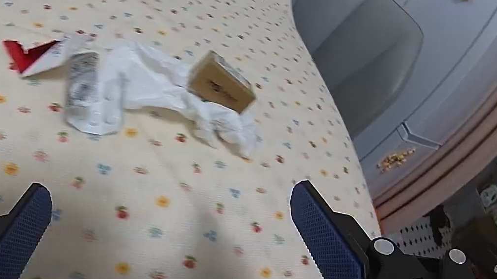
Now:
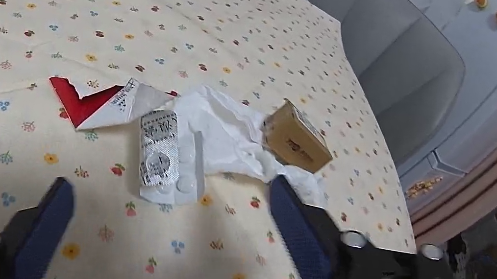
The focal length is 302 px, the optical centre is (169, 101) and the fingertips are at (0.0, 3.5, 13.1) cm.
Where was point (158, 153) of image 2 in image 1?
[80, 83]
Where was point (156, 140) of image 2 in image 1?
[79, 73]
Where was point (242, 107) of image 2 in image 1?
[170, 59]
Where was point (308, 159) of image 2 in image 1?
[231, 99]
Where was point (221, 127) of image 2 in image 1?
[147, 73]
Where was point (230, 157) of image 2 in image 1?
[152, 95]
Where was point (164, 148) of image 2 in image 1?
[85, 79]
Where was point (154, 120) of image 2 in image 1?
[79, 59]
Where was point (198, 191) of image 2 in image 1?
[121, 121]
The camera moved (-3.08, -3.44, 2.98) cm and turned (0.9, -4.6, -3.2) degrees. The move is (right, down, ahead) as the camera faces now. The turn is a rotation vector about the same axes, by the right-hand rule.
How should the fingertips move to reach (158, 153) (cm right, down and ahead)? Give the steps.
Same point in image 1: (80, 83)
Lens distortion: small
Without the rotation = (80, 83) rotated by (-0.9, 4.6, 3.2) degrees = (107, 84)
Disparity in y = 84 - 153 = -69 px
Pixels from centre = 84 - 101 = -17 px
Depth = (focal length · move down - pixels from centre · move ahead) / disparity = (302 · (-3.44) - (-17) · 2.98) / (-69) = (-1038.88 - (-50.66)) / (-69) = -988.22 / (-69) = 14.3 cm
Right of the camera = (x - centre x) · depth / focal length = (158 - 169) · 14.3 / 302 = -0.5 cm
Down from the camera = (y - centre y) · depth / focal length = (153 - 101) · 14.3 / 302 = 2.5 cm
From the fingertips = (right, down, depth) - fingertips = (-0.5, 2.5, 14.3) - (0.0, 3.5, 13.1) = (-0.5, -1.0, 1.2) cm
Between the fingers? maybe
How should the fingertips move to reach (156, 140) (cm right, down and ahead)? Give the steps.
Same point in image 1: (79, 73)
Lens distortion: small
Without the rotation = (79, 73) rotated by (-0.9, 4.6, 3.2) degrees = (106, 74)
Disparity in y = 74 - 140 = -66 px
Pixels from centre = 74 - 101 = -27 px
Depth = (focal length · move down - pixels from centre · move ahead) / disparity = (302 · (-3.44) - (-27) · 2.98) / (-66) = (-1038.88 - (-80.46)) / (-66) = -958.42 / (-66) = 14.5 cm
Right of the camera = (x - centre x) · depth / focal length = (156 - 169) · 14.5 / 302 = -0.6 cm
Down from the camera = (y - centre y) · depth / focal length = (140 - 101) · 14.5 / 302 = 1.9 cm
From the fingertips = (right, down, depth) - fingertips = (-0.6, 1.9, 14.5) - (0.0, 3.5, 13.1) = (-0.6, -1.6, 1.4) cm
Between the fingers? no
